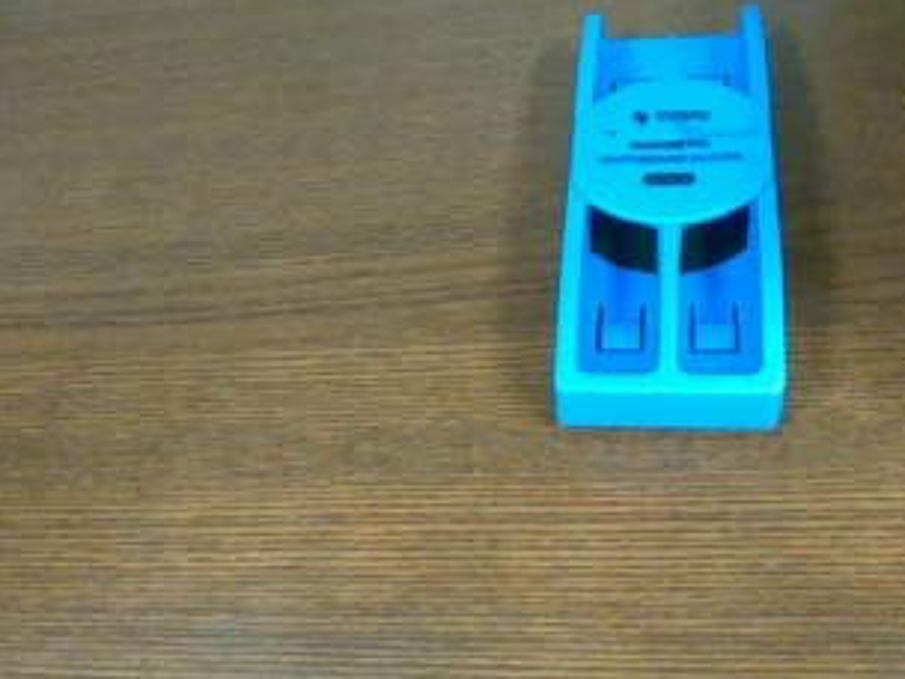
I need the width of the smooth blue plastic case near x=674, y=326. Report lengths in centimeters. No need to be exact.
5 centimeters, roughly.

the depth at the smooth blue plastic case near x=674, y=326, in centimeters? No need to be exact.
Its depth is about 23 centimeters.

